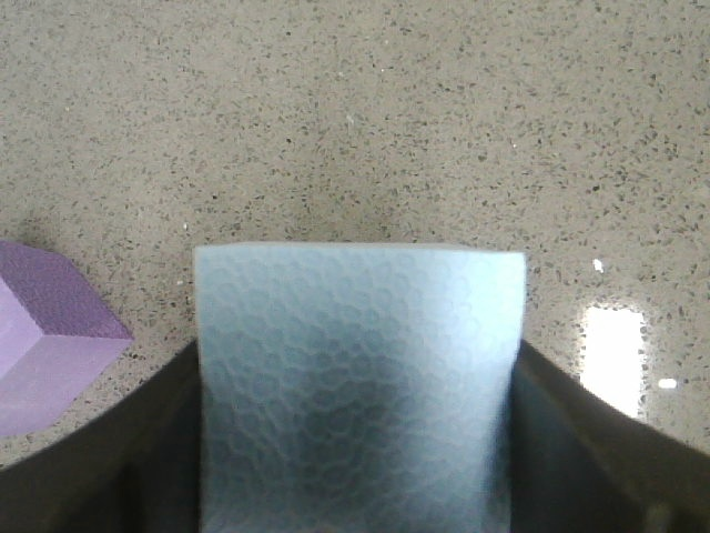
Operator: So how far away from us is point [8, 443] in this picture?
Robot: Looks like 26.0 cm.
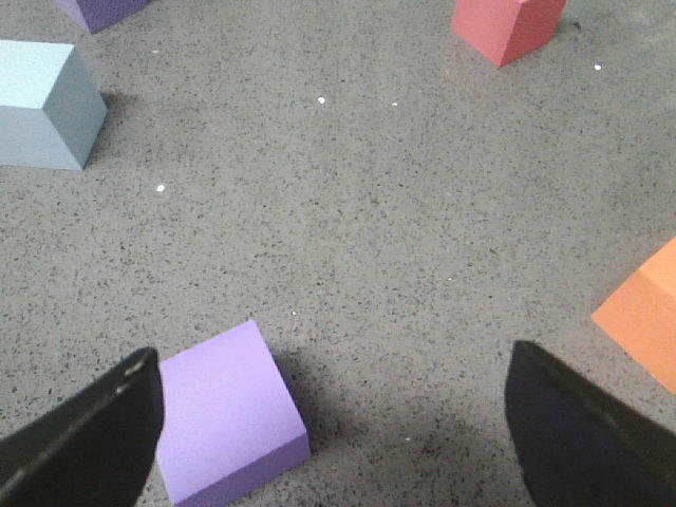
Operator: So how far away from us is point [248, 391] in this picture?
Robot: Looks like 23.4 cm.
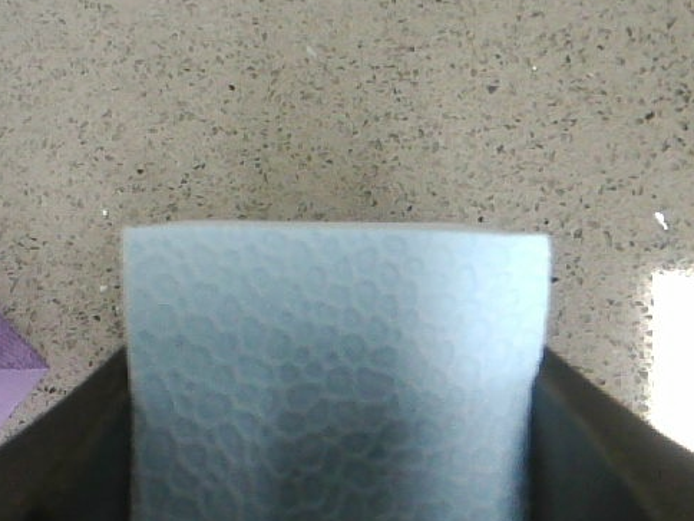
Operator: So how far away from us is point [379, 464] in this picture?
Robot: Looks like 9.6 cm.
